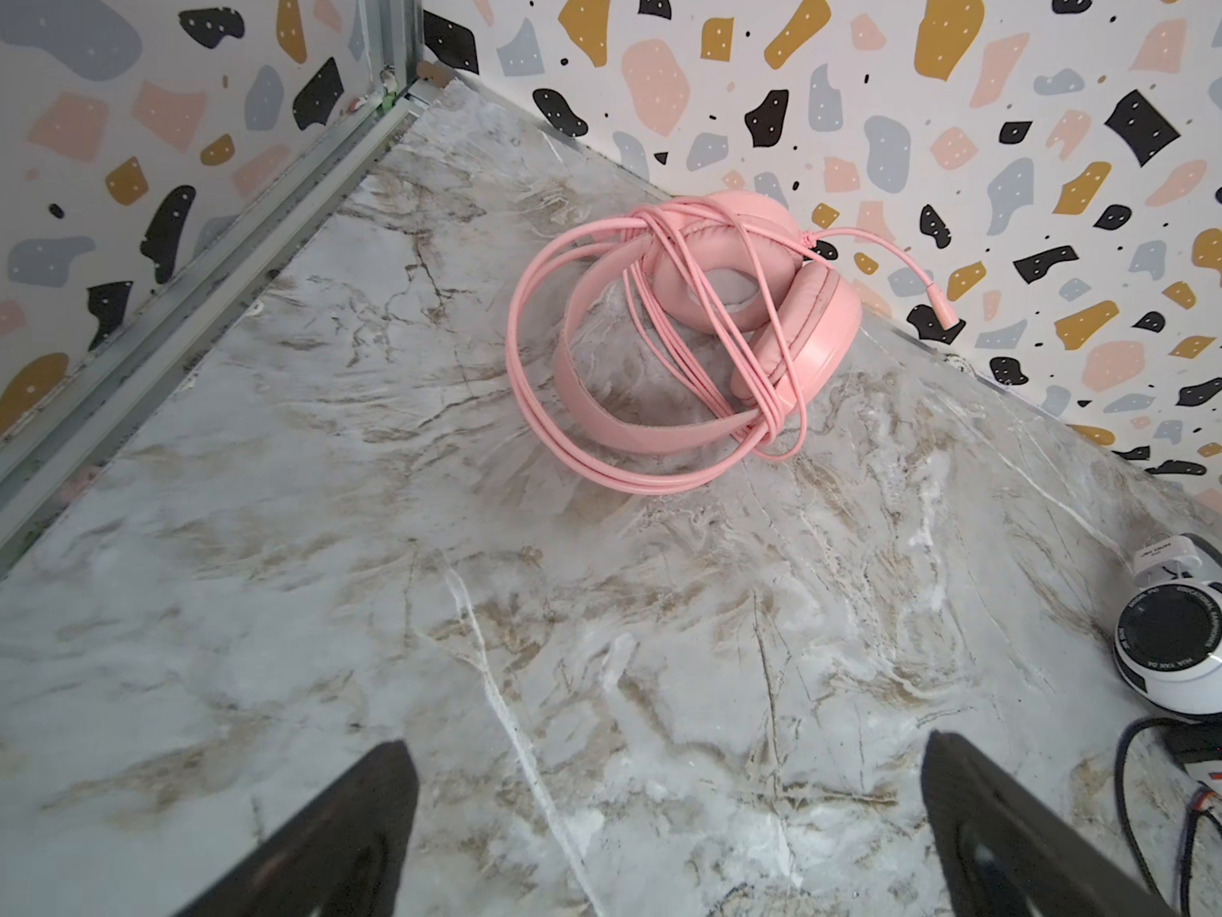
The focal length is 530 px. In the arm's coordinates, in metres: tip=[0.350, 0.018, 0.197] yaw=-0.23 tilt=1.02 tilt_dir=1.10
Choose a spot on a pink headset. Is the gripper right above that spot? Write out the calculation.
Pink headset: at (686, 337)
Going straight down, the gripper lands at: (521, 784)
Gap right in the picture ≈ 0.084 m
Gap up in the picture ≈ 0.276 m
Picture right, in the arm's axes = (cos(yaw), sin(yaw)) = (cos(-0.23), sin(-0.23)) = (0.974, -0.228)
Picture up, in the arm's axes = (-sin(yaw), cos(yaw)) = (0.228, 0.974)
Move = gap right * picture right + gap up * picture up = 0.084 * (0.974, -0.228) + 0.276 * (0.228, 0.974) = (0.145, 0.250) m
New position = tip + move = (0.350, 0.018) + (0.145, 0.250) = (0.495, 0.268) m
Distance to move = sqrt(0.145^2 + 0.250^2) = 0.289 m
Lined up (within 0.02 m)? 0.289 >= 0.02, so no
